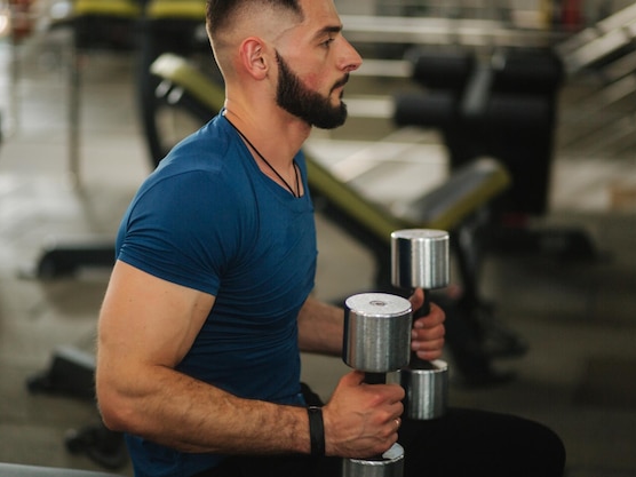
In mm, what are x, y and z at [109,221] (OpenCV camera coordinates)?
(-888, -73, 4377)

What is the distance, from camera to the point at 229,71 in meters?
1.41

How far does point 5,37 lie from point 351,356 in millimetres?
7295

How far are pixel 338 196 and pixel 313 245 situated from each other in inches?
52.5

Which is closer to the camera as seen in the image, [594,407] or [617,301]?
[594,407]

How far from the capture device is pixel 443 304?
9.16 ft

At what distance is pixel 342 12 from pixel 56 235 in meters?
5.40

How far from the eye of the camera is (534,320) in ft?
11.1

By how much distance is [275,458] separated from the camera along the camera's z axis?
1.40 metres

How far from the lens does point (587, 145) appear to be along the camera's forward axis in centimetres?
587

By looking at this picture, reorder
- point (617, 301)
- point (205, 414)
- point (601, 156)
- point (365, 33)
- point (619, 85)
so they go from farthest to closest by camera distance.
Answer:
point (365, 33) → point (619, 85) → point (601, 156) → point (617, 301) → point (205, 414)

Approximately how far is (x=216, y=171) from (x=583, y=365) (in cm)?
198

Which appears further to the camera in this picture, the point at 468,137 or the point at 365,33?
the point at 365,33

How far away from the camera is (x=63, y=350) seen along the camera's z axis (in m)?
2.76

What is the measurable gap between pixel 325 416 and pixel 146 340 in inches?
9.3

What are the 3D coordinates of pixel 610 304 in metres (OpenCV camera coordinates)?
(0.99, 0.22, 3.51)

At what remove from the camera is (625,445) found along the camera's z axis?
98.1 inches

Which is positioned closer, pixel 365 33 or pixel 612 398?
pixel 612 398

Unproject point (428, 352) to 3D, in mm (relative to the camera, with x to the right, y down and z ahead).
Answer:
(164, 170, 1539)

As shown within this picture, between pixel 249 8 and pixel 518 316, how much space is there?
7.36ft

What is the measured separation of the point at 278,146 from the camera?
144 cm

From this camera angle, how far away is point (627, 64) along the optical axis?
23.7 feet

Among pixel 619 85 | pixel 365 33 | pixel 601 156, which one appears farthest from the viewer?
pixel 365 33
